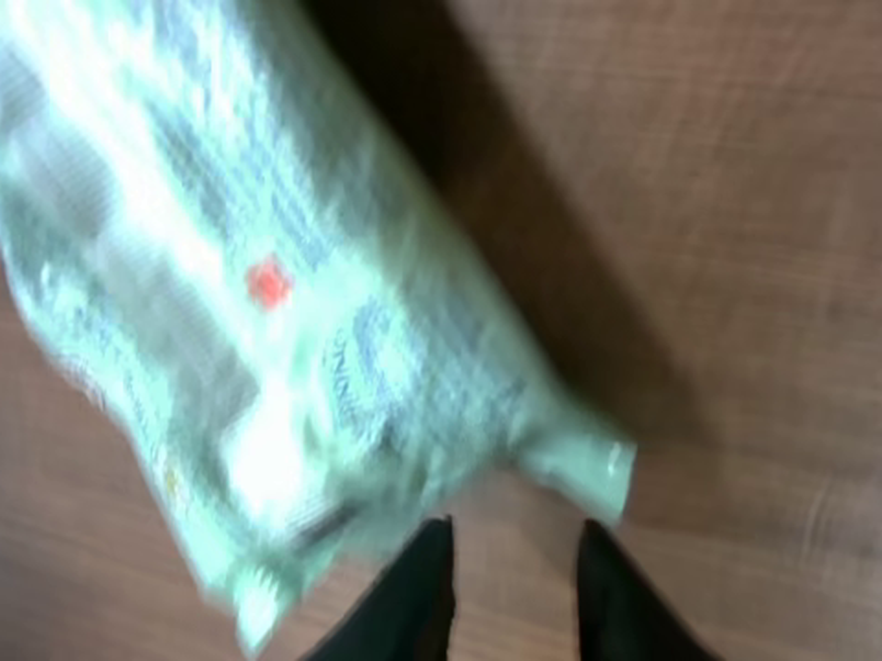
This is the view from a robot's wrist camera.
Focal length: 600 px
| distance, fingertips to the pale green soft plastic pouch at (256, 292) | 5.5 cm |
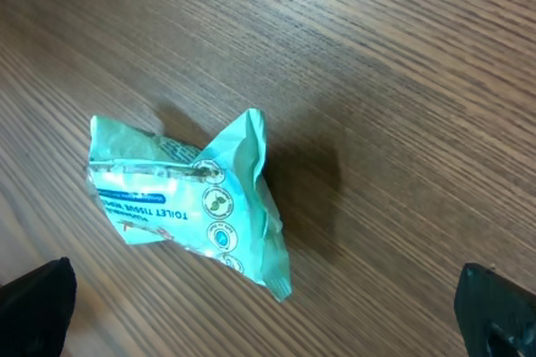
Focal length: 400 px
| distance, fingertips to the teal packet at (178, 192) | 8.6 cm |
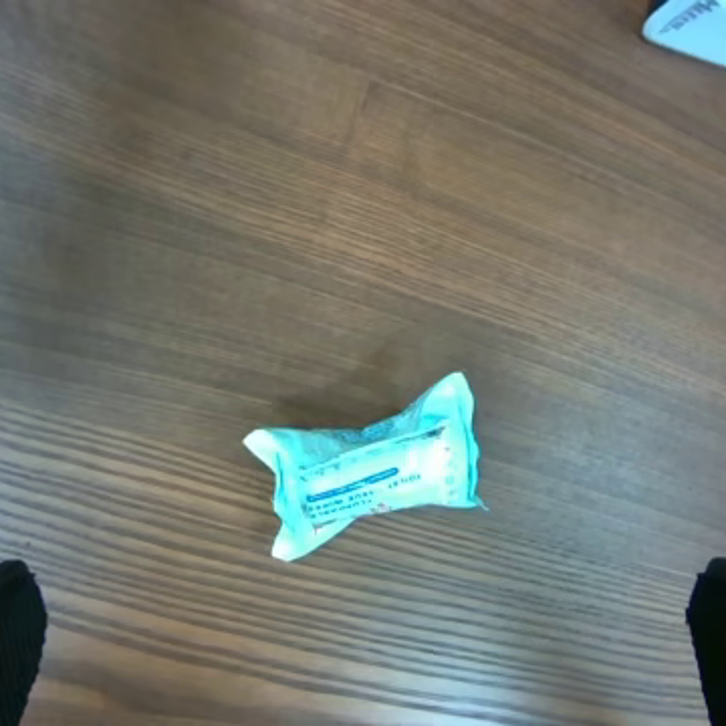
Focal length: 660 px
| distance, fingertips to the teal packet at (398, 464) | 24.3 cm |
